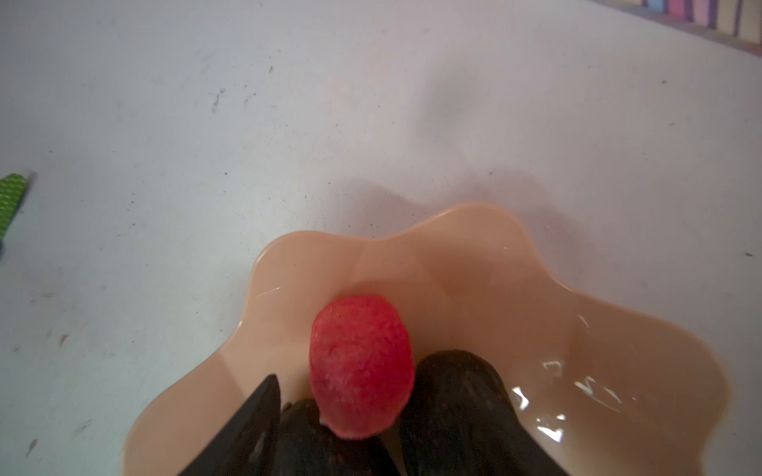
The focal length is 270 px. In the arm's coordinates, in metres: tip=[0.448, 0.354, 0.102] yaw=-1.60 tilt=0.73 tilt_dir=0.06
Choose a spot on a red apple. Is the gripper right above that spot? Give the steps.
Red apple: at (360, 367)
Going straight down, the gripper lands at: (367, 378)
Gap right in the picture ≈ -0.003 m
Gap up in the picture ≈ 0.004 m
Picture right, in the arm's axes = (cos(yaw), sin(yaw)) = (cos(-1.60), sin(-1.60)) = (-0.029, -1.000)
Picture up, in the arm's axes = (-sin(yaw), cos(yaw)) = (1.000, -0.029)
Move = gap right × picture right + gap up × picture up = -0.003 × (-0.029, -1.000) + 0.004 × (1.000, -0.029) = (0.004, 0.003) m
Target = tip + move = (0.448, 0.354) + (0.004, 0.003) = (0.452, 0.357) m
Length of the move = √(0.004² + 0.003²) = 0.005 m
Lined up (within 0.02 m)? 0.005 < 0.02, so yes
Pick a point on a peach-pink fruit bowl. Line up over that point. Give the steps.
Peach-pink fruit bowl: at (495, 268)
Going straight down, the gripper lands at: (367, 378)
Gap right in the picture ≈ 0.064 m
Gap up in the picture ≈ 0.044 m
Picture right, in the arm's axes = (cos(yaw), sin(yaw)) = (cos(-1.60), sin(-1.60)) = (-0.029, -1.000)
Picture up, in the arm's axes = (-sin(yaw), cos(yaw)) = (1.000, -0.029)
Move = gap right × picture right + gap up × picture up = 0.064 × (-0.029, -1.000) + 0.044 × (1.000, -0.029) = (0.042, -0.065) m
Target = tip + move = (0.448, 0.354) + (0.042, -0.065) = (0.490, 0.289) m
Length of the move = √(0.042² + (-0.065)²) = 0.077 m
Lined up already (within 0.02 m)? 0.077 ≥ 0.02, so no
